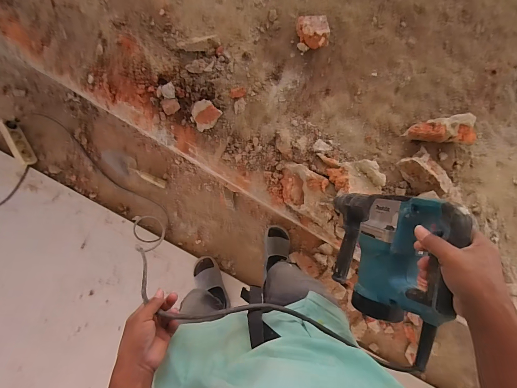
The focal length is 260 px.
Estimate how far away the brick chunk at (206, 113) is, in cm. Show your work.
Edge pixels: (193, 104), (215, 124)
Physical size ≈ 10.2 cm
Size in the image = sqrt((215 - 193)^2 + (124 - 104)^2) = 30 px
Distance from the camera = focal length * physical size / size in the image = 260 * 10.2 / 30 = 88.4 cm
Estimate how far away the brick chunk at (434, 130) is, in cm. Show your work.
Edge pixels: (401, 135), (476, 135)
Physical size ≈ 26.2 cm
Size in the image = 476 - 401 = 75 px
Distance from the camera = focal length * physical size / size in the image = 260 * 26.2 / 75 = 90.8 cm
